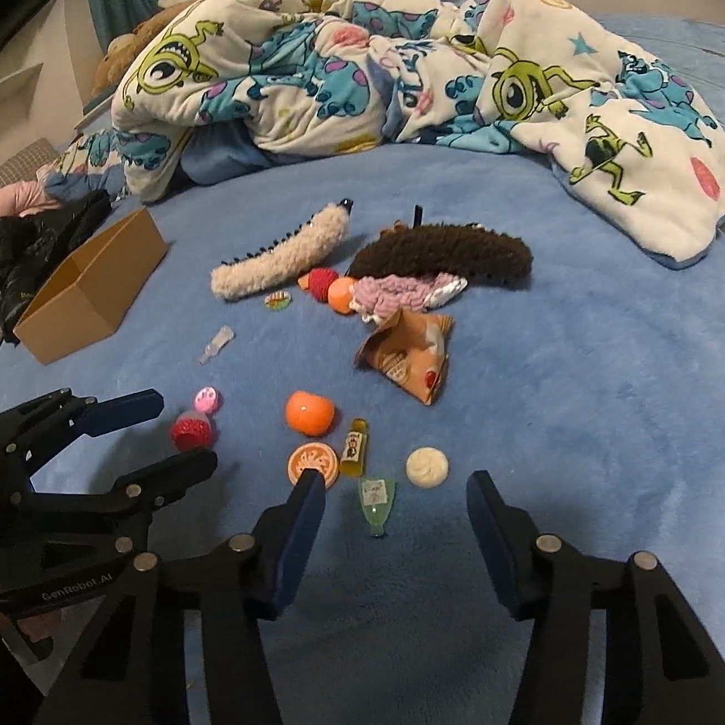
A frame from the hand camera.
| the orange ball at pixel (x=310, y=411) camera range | 16.3 cm |
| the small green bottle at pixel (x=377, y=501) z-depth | 14.2 cm |
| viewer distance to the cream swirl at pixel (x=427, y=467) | 15.0 cm |
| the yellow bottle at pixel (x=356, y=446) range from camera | 15.7 cm |
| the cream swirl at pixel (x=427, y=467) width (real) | 2.0 cm |
